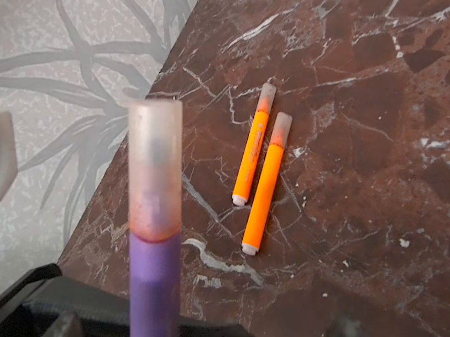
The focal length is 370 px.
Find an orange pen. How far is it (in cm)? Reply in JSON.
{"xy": [270, 170], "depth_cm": 35.2}
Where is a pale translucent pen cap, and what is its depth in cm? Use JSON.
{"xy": [156, 117], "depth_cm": 10.2}
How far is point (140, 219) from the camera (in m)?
0.104
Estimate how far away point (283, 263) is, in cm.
30.3
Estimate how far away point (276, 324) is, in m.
0.281
